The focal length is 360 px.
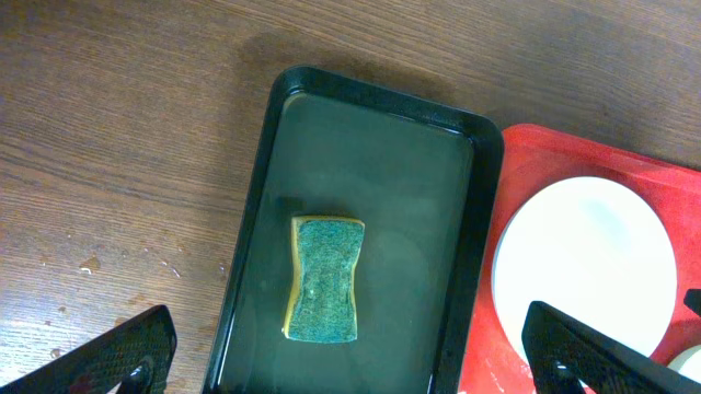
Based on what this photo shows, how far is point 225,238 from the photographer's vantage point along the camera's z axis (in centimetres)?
28.5

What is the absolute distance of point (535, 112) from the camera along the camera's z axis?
1.122ft

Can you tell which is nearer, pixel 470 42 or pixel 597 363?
pixel 597 363

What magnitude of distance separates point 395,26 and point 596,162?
0.23m

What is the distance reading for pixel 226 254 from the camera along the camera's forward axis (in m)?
0.28

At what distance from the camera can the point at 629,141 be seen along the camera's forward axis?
36.1 cm

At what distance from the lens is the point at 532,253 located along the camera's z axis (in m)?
0.33

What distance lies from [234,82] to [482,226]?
23.5cm

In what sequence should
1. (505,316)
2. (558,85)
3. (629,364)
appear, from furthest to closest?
(558,85), (505,316), (629,364)

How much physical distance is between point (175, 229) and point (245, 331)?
9.7cm

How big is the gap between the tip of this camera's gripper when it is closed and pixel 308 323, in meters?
0.18

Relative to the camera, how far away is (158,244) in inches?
10.83

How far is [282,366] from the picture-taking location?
28.5 cm

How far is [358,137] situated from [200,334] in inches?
8.02

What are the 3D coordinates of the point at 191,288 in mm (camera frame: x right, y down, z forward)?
(-126, 71, 279)

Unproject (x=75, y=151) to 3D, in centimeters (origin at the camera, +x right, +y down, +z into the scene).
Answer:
(-21.0, -3.5, 26.7)

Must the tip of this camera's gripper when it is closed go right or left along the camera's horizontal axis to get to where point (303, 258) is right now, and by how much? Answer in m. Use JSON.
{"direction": "left", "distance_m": 0.035}

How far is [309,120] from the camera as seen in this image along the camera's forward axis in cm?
29.7

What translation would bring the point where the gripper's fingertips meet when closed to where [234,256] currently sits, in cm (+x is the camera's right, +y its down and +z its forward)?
(-8.3, 0.8, 15.9)

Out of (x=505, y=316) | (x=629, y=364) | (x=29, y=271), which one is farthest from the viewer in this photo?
(x=505, y=316)

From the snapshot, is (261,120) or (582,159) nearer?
(261,120)

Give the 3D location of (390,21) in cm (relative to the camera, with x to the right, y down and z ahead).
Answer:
(3.5, -15.9, 31.9)

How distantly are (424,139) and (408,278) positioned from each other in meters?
0.12

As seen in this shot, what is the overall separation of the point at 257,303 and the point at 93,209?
0.14m

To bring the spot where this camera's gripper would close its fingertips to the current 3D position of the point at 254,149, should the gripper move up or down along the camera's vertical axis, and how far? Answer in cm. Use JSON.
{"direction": "up", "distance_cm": 7.4}

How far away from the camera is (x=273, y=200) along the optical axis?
0.29m
